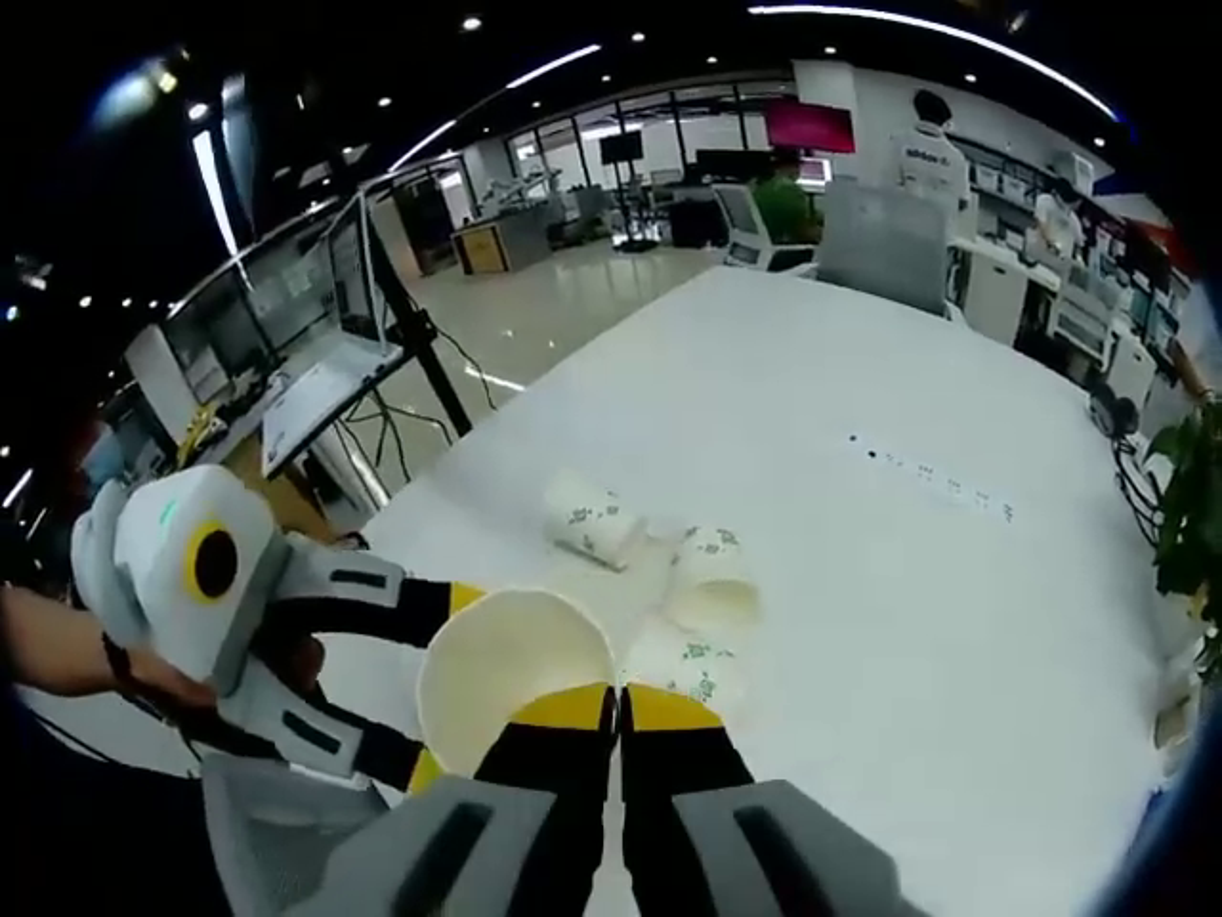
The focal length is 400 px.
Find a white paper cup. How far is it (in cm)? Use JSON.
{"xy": [711, 593], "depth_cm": 27.7}
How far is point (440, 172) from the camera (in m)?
4.208
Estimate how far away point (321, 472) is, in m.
1.640
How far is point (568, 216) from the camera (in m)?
4.297
